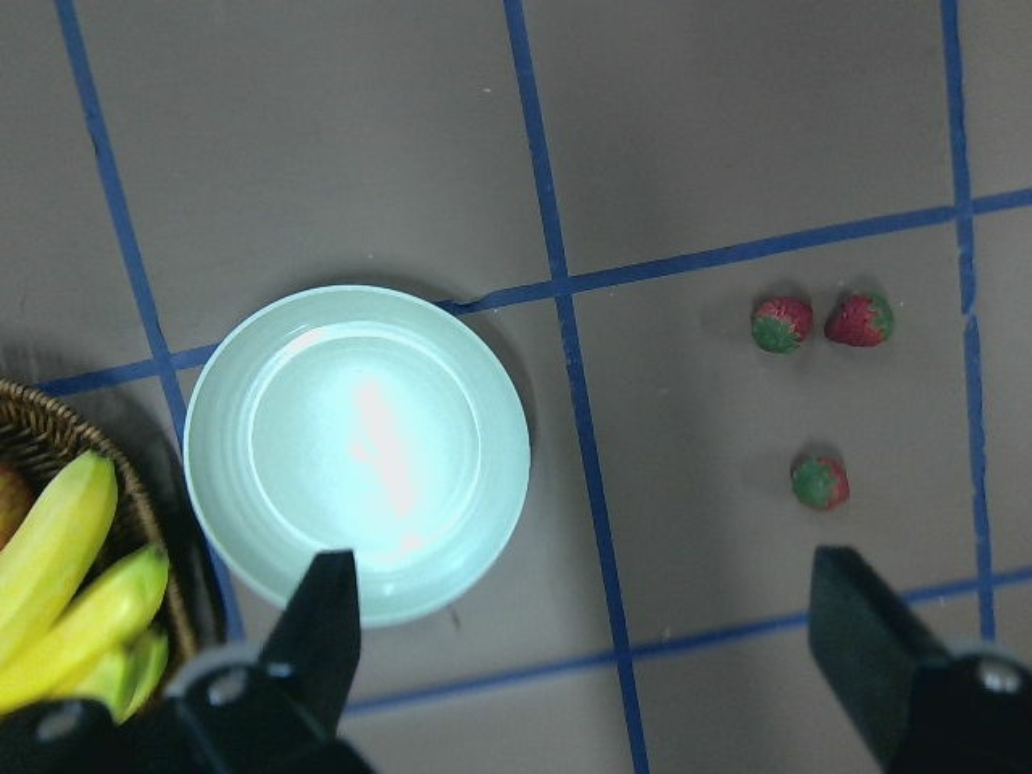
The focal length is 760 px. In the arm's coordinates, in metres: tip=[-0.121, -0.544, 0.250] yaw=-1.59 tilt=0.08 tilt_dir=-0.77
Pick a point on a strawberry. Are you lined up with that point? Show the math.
Strawberry: at (861, 321)
Where the gripper would land: (533, 376)
Error right in the image ≈ 0.183 m
Error up in the image ≈ 0.033 m
Image right, in the arm's axes = (cos(yaw), sin(yaw)) = (cos(-1.59), sin(-1.59)) = (-0.019, -1.000)
Image up, in the arm's axes = (-sin(yaw), cos(yaw)) = (1.000, -0.019)
Move = error right × image right + error up × image up = 0.183 × (-0.019, -1.000) + 0.033 × (1.000, -0.019) = (0.030, -0.184) m
New position = tip + move = (-0.121, -0.544) + (0.030, -0.184) = (-0.091, -0.728) m
Length of the move = √(0.030² + (-0.184)²) = 0.186 m
Lined up (within 0.02 m)? 0.186 ≥ 0.02, so no
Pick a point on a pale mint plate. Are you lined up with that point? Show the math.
Pale mint plate: at (357, 423)
Where the gripper would land: (533, 376)
Error right in the image ≈ -0.105 m
Error up in the image ≈ -0.025 m
Image right, in the arm's axes = (cos(yaw), sin(yaw)) = (cos(-1.59), sin(-1.59)) = (-0.019, -1.000)
Image up, in the arm's axes = (-sin(yaw), cos(yaw)) = (1.000, -0.019)
Move = error right × image right + error up × image up = -0.105 × (-0.019, -1.000) + (-0.025) × (1.000, -0.019) = (-0.023, 0.105) m
New position = tip + move = (-0.121, -0.544) + (-0.023, 0.105) = (-0.144, -0.439) m
Length of the move = √((-0.023)² + 0.105²) = 0.107 m
Lined up (within 0.02 m)? 0.107 ≥ 0.02, so no
